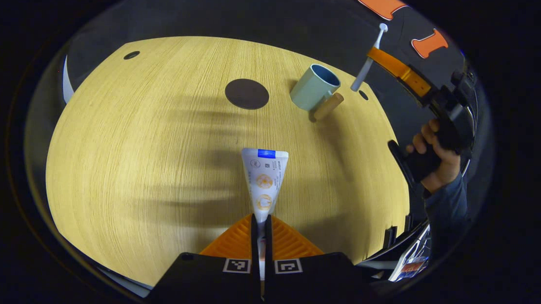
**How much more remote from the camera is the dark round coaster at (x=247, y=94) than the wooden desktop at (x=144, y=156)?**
Roughly 0.117 meters.

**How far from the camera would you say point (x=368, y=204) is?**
I'd estimate 0.314 meters.

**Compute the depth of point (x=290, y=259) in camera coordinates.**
0.068 meters or so.

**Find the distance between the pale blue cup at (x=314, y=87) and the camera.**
About 0.291 meters from the camera.

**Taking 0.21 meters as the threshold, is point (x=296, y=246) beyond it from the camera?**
No

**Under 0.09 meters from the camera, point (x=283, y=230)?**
No

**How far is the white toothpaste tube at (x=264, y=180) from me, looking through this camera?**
It's roughly 0.137 meters from the lens.

